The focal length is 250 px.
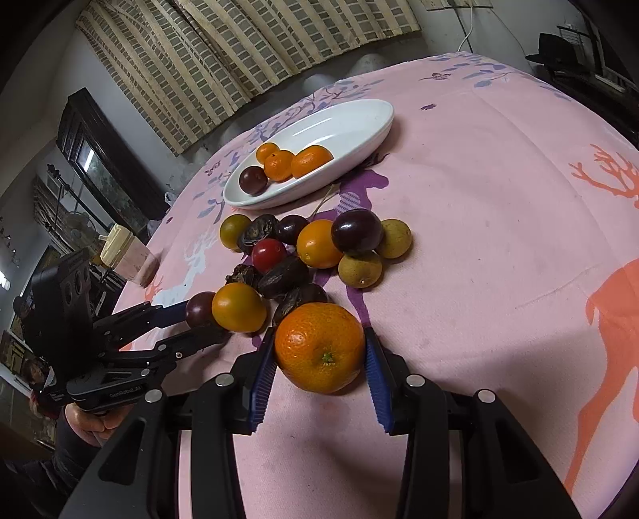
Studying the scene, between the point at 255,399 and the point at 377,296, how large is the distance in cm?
9.8

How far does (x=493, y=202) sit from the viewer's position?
0.135 m

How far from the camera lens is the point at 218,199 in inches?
16.71

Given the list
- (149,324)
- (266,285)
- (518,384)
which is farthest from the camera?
(149,324)

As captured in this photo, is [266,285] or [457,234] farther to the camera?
[266,285]

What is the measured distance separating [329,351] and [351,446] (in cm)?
5.2

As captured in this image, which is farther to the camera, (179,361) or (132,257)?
(132,257)

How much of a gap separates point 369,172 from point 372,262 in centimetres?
12.1

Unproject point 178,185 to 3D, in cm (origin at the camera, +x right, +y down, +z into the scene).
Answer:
(-84.3, -50.9, 121.4)

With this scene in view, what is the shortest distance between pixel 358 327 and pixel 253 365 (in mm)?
51

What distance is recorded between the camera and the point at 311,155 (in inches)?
8.85

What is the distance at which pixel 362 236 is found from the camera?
0.426ft

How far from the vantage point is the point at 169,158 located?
127.5 cm

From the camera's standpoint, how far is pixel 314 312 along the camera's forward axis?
0.112 meters

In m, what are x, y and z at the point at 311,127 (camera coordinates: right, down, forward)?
(-0.016, -0.249, 0.372)

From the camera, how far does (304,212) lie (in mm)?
235

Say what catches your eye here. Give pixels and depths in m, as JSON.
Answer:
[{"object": "mandarin", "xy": [320, 347], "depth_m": 0.102}, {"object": "plate", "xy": [359, 120], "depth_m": 0.314}, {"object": "plum", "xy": [199, 308], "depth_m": 0.179}]

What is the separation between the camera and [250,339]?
0.585 ft
